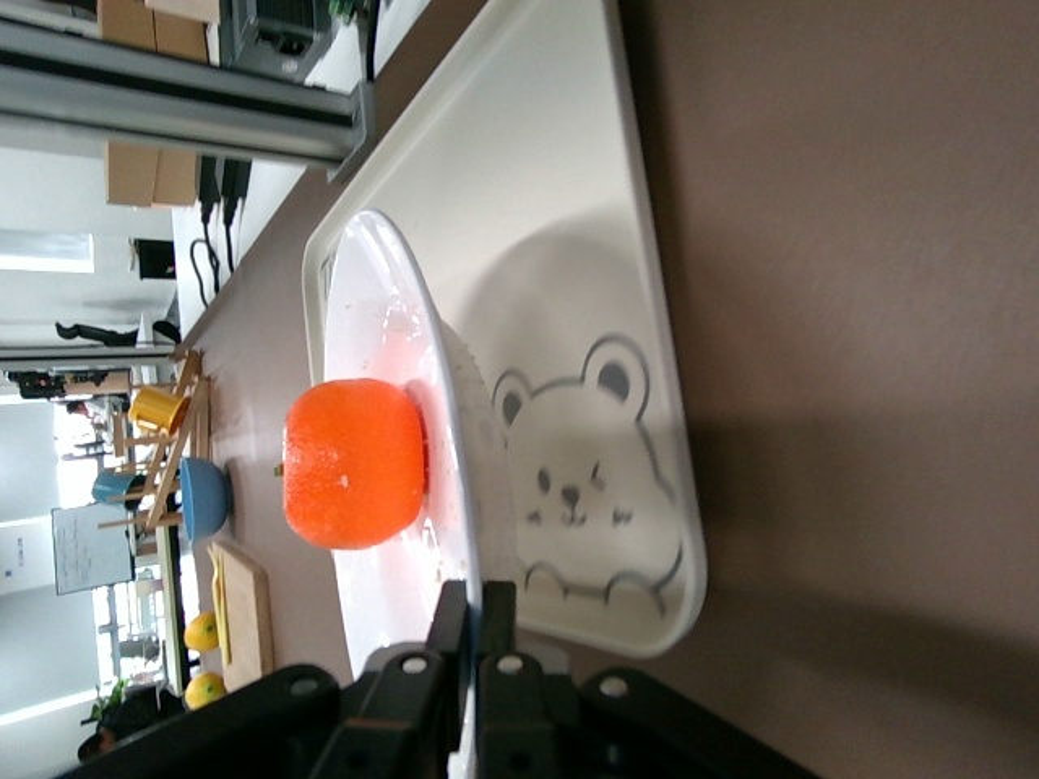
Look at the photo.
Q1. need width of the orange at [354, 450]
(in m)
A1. Approximately 0.052m.

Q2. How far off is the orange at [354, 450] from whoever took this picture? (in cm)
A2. Approximately 22.9cm.

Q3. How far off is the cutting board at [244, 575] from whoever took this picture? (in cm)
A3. Approximately 82.2cm.

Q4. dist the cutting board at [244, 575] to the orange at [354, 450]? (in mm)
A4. Approximately 703mm.

